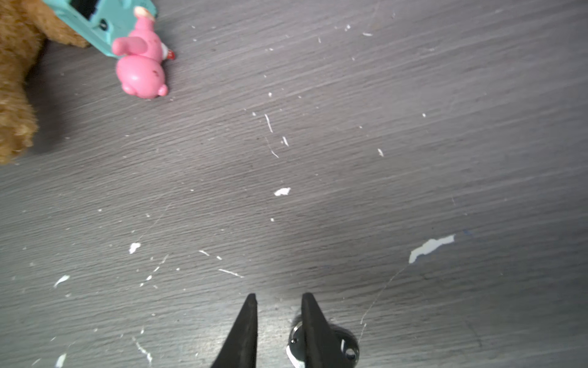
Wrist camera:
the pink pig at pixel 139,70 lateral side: left
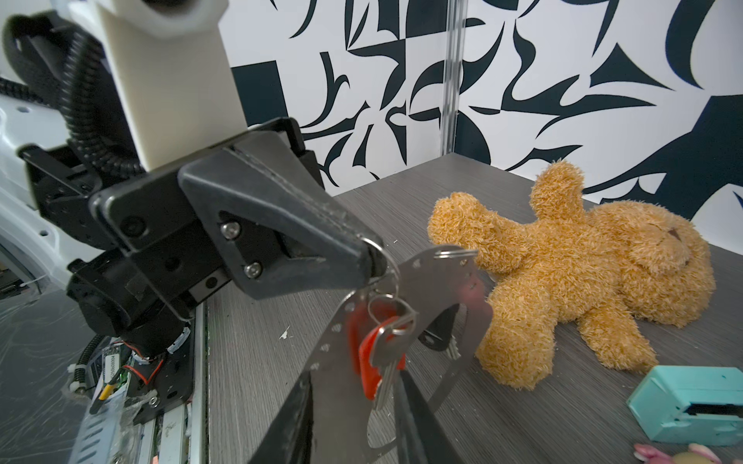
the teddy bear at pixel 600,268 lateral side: right
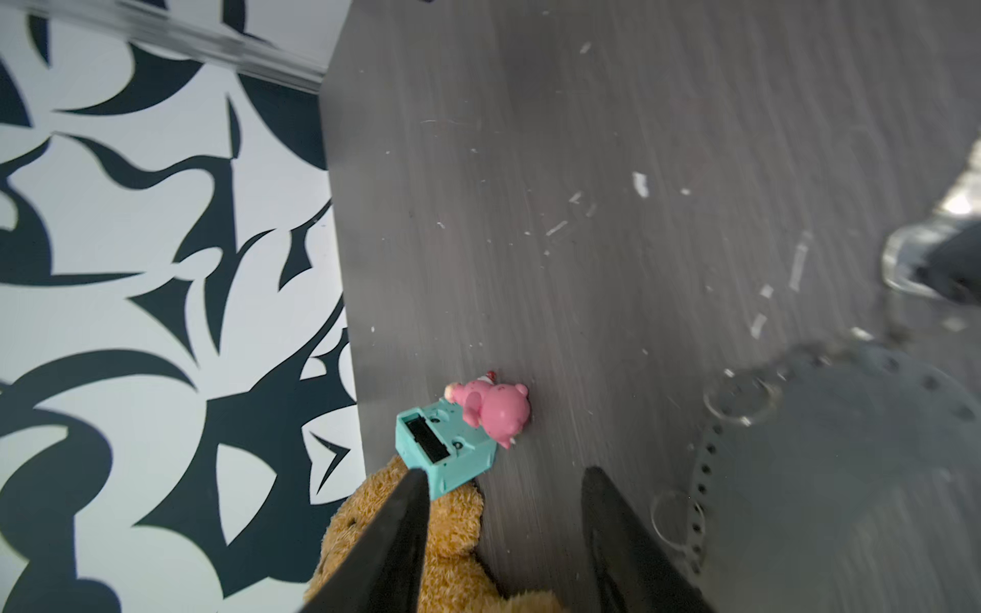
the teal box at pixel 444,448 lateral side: left
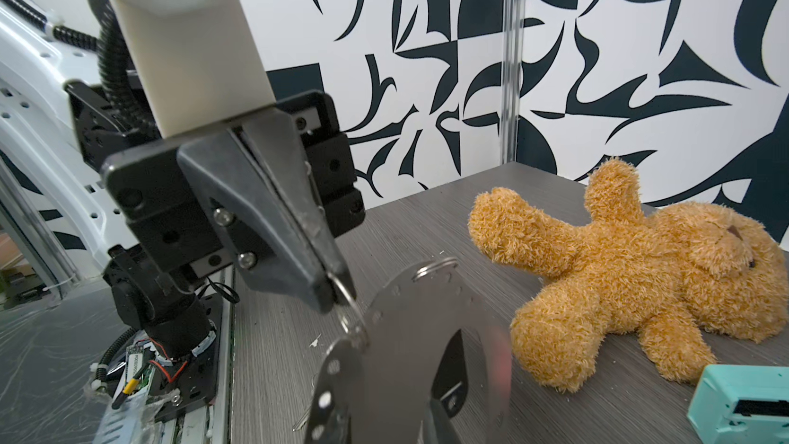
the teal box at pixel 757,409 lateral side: right
